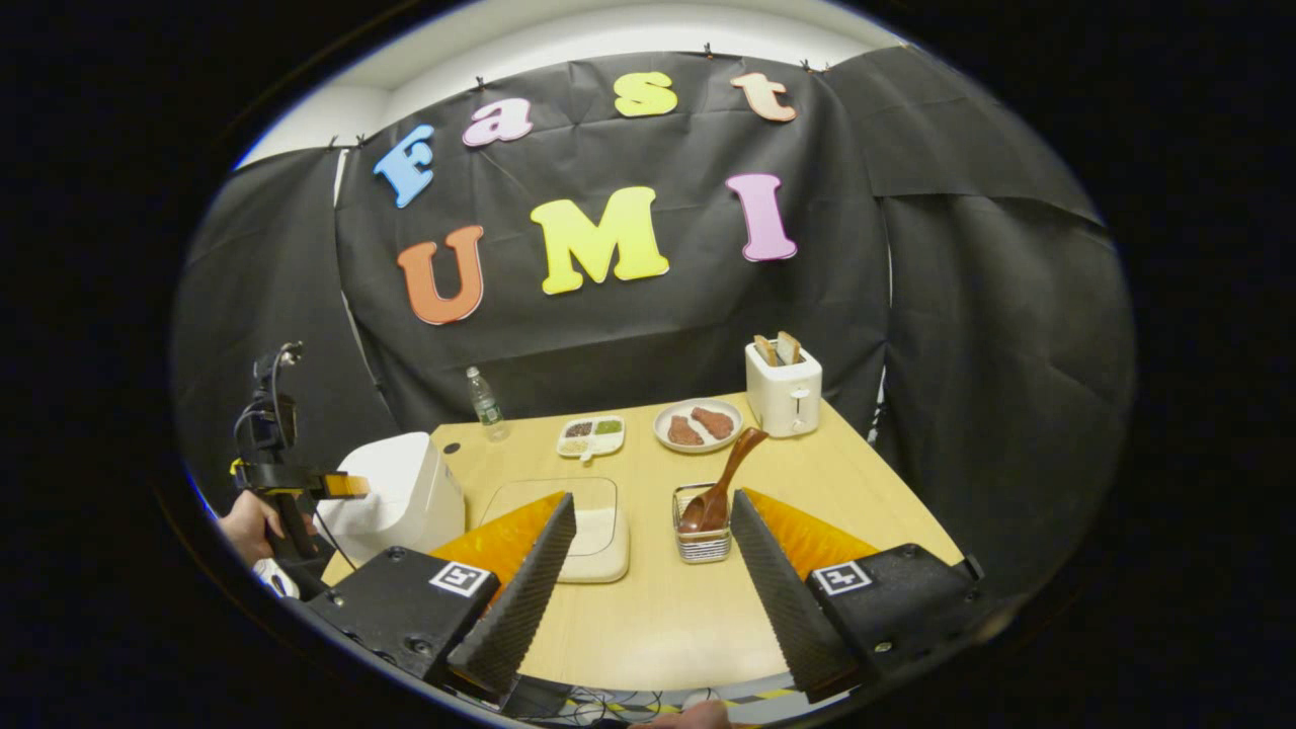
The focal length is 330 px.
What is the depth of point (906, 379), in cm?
84.9
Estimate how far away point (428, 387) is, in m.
0.899
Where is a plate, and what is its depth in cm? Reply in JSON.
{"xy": [717, 406], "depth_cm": 78.9}
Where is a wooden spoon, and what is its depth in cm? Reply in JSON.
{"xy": [704, 514], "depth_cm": 38.4}
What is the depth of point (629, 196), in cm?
80.1
